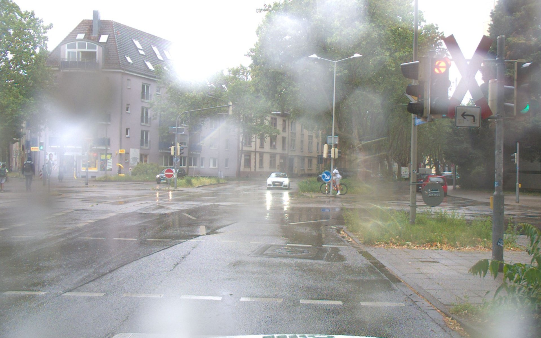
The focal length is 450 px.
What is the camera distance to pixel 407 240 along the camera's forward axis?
9436 mm

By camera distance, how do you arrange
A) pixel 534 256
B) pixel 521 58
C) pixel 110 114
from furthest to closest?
1. pixel 110 114
2. pixel 534 256
3. pixel 521 58

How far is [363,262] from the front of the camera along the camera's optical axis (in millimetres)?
7524

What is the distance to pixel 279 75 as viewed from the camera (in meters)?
34.6

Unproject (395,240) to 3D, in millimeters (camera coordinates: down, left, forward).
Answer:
(1461, -2472, 9333)

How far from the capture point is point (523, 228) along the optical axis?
9.58m

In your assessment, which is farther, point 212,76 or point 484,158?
point 212,76

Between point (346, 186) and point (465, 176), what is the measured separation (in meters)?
20.9

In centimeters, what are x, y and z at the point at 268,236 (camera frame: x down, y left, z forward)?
(146, 14, 986)

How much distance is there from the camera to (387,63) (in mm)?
7213

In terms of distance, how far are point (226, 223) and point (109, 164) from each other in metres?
44.4

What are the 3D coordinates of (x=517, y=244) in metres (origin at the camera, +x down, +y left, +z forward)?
(1.53, -4.99, 9.38)

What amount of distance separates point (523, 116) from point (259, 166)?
71.7m

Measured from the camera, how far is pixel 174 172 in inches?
1173

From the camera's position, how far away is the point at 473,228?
10407 millimetres

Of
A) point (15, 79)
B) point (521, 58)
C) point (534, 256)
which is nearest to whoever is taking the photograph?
point (521, 58)

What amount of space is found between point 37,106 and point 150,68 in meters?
20.4

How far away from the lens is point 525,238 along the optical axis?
10.7 meters

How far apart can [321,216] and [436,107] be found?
2117 centimetres

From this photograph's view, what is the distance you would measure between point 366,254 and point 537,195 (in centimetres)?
352

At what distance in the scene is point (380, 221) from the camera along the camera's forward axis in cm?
1076

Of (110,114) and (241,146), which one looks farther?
(241,146)

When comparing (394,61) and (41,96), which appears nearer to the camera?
(394,61)
